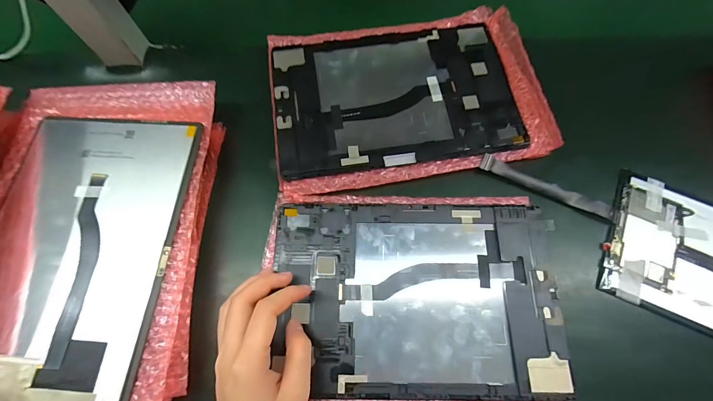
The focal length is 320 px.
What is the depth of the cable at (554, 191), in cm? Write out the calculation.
Endpoints: (482, 160), (612, 216)
True span ≈ 13.7 cm
Span in pixels = sqrt((612 - 482)^2 + (216 - 160)^2) = 142 px
Distance from the camera = focal length * true span / span in pixels = 320 * 13.7 / 142 = 30.9 cm
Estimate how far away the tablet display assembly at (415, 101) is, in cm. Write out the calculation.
Endpoints: (274, 119), (511, 90)
True span ≈ 25.2 cm
Span in pixels = sqrt((511 - 274)^2 + (119 - 90)^2) = 239 px
Distance from the camera = focal length * true span / span in pixels = 320 * 25.2 / 239 = 33.7 cm
